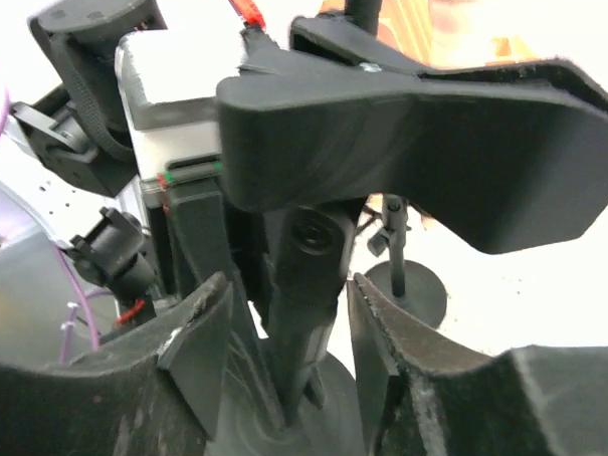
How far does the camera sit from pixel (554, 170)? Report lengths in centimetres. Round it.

around 7 cm

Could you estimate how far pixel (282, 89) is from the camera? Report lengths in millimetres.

around 72 mm

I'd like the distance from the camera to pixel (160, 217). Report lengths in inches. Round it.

around 7 in

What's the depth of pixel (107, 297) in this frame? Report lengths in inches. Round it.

around 23 in

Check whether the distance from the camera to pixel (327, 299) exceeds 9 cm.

yes

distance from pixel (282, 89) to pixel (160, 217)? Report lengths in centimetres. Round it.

around 12 cm

